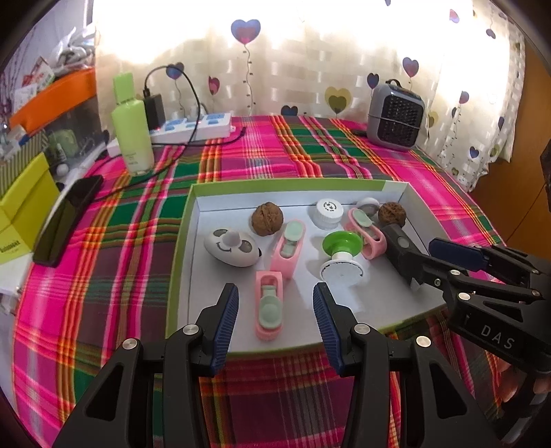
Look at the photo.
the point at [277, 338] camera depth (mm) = 133
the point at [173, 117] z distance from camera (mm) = 426
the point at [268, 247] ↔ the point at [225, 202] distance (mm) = 63
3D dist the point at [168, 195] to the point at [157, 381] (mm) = 197
